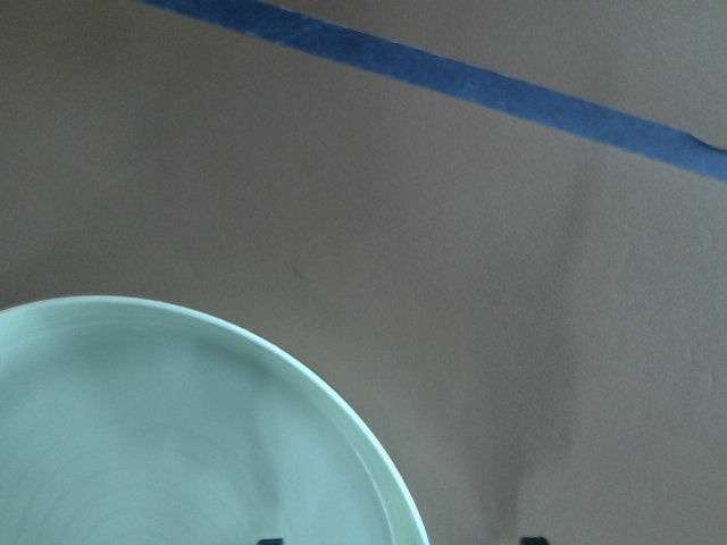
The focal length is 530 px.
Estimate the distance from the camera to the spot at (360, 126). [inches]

6.1

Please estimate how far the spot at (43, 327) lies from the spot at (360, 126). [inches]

4.4

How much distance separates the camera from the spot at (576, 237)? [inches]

6.0

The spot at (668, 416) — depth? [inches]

6.1

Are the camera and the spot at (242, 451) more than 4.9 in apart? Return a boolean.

true

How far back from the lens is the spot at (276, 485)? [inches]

6.2

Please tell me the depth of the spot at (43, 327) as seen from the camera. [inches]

6.1

